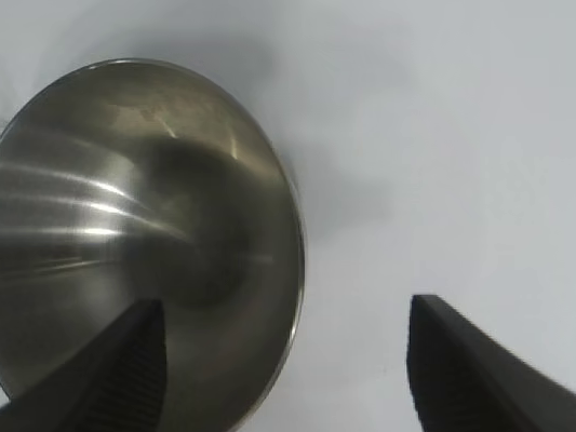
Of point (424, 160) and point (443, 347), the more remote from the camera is point (424, 160).
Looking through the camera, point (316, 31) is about 14 inches away.
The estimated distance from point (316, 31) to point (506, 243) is 7 inches.
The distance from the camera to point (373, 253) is 13 inches.
